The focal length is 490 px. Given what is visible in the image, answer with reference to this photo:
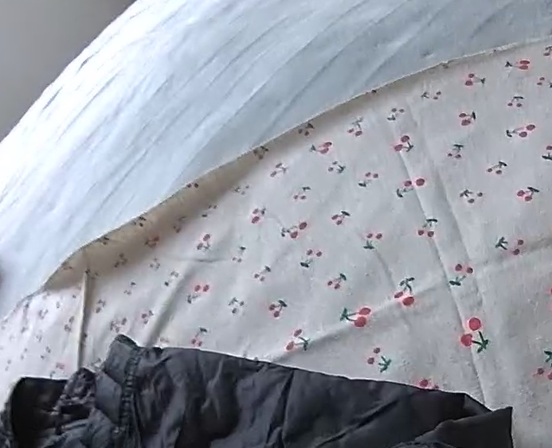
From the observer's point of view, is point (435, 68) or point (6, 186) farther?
point (6, 186)

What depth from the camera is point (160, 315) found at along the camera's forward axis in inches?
12.83

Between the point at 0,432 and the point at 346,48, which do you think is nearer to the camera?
the point at 0,432

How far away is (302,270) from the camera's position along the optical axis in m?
0.28

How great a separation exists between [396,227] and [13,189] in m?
0.76

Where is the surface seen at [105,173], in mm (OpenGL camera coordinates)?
(-198, 68, -553)

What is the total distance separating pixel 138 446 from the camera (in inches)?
9.63

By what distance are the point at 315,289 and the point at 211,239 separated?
0.355 feet

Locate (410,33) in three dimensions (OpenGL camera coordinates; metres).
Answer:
(0.108, 0.173, -0.399)

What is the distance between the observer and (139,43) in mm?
916

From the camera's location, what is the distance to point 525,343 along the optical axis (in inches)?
7.24

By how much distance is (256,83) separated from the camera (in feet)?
1.57

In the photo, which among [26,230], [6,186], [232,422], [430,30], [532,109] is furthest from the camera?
[6,186]

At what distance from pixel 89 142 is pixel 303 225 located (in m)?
0.48

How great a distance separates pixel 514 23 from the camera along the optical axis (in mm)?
342

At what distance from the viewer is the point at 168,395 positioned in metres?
0.25

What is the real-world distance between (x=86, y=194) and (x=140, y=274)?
22.8cm

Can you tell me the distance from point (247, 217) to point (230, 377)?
0.13 metres

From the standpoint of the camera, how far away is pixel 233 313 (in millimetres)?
288

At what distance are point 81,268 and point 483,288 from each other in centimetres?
34.1

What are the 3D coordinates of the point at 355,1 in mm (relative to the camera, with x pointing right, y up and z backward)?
(77, 254, -506)

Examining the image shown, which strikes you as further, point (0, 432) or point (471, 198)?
point (0, 432)

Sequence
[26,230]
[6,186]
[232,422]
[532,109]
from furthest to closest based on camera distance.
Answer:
[6,186], [26,230], [532,109], [232,422]
